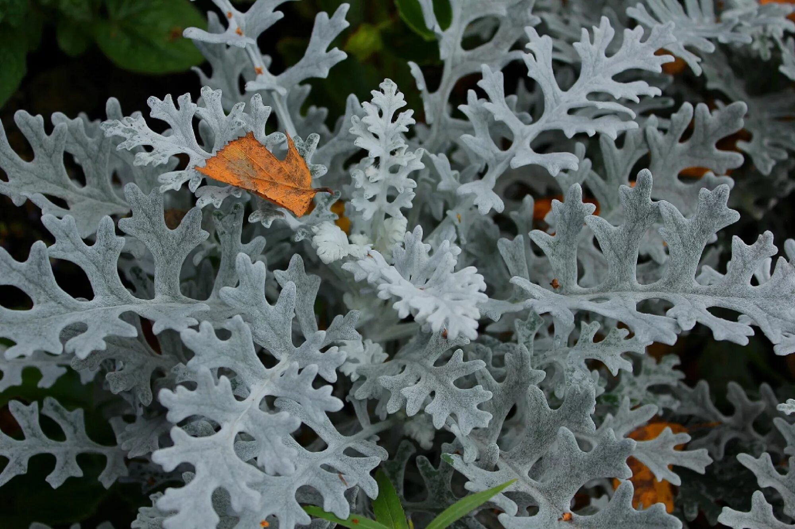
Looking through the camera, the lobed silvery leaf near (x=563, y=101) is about 0.399 meters away.
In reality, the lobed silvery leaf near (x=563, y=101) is 0.043 meters wide.
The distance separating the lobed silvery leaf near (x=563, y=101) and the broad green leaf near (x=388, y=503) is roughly 0.152 meters.
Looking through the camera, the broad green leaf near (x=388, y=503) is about 0.362 meters away.
